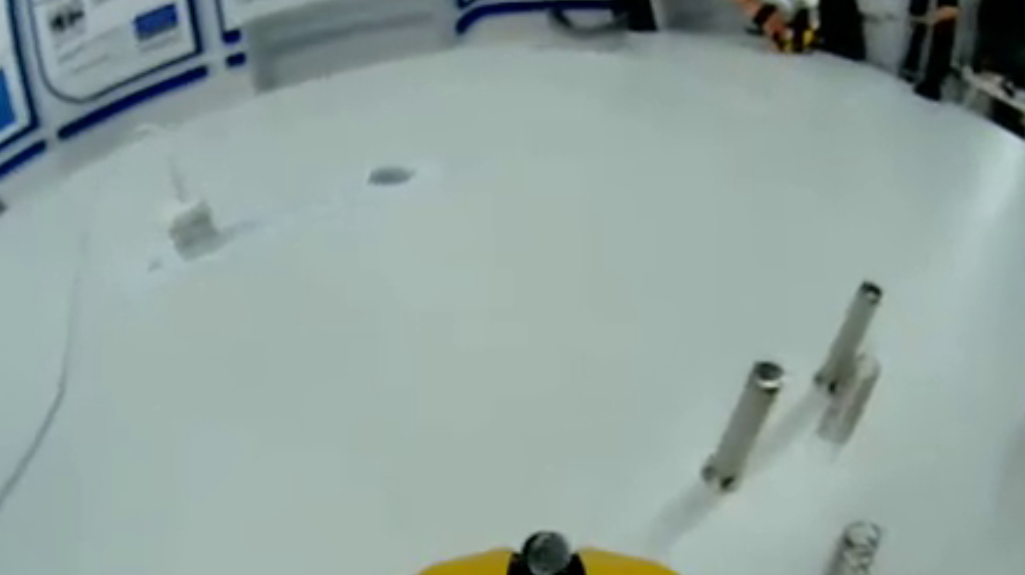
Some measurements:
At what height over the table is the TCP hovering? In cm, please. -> 4.3
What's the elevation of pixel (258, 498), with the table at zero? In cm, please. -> 0.0
